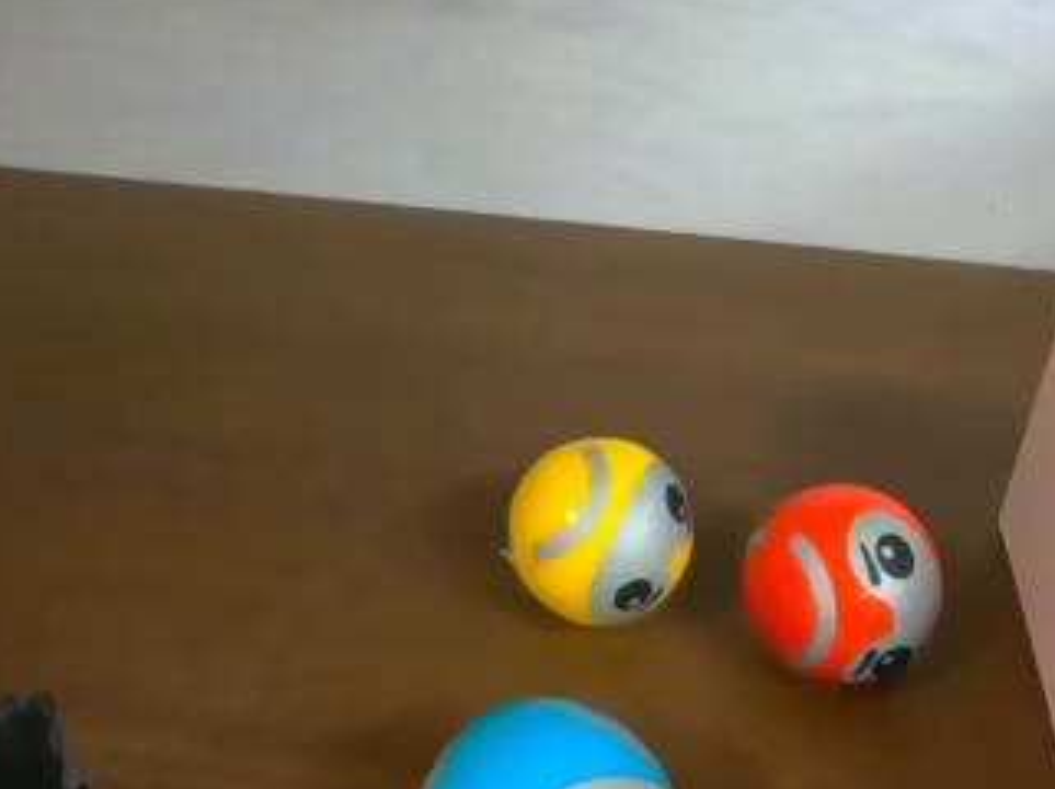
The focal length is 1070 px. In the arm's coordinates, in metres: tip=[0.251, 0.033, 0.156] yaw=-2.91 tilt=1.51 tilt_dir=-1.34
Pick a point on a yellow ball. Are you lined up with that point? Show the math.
Yellow ball: pixel (603, 514)
Going straight down, the gripper lands: below the image
Offset right in the image: about 0.010 m
Offset up in the image: about 0.189 m
Image right, in the arm's axes = (cos(yaw), sin(yaw)) = (cos(-2.91), sin(-2.91)) = (-0.973, -0.230)
Image up, in the arm's axes = (-sin(yaw), cos(yaw)) = (0.230, -0.973)
Move = offset right * image right + offset up * image up = 0.010 * (-0.973, -0.230) + 0.189 * (0.230, -0.973) = (0.034, -0.186) m
Goal = tip + move = (0.251, 0.033) + (0.034, -0.186) = (0.285, -0.153) m
Length of the move = sqrt(0.034^2 + (-0.186)^2) = 0.189 m
Lined up (within 0.02 m)? 0.189 >= 0.02, so no
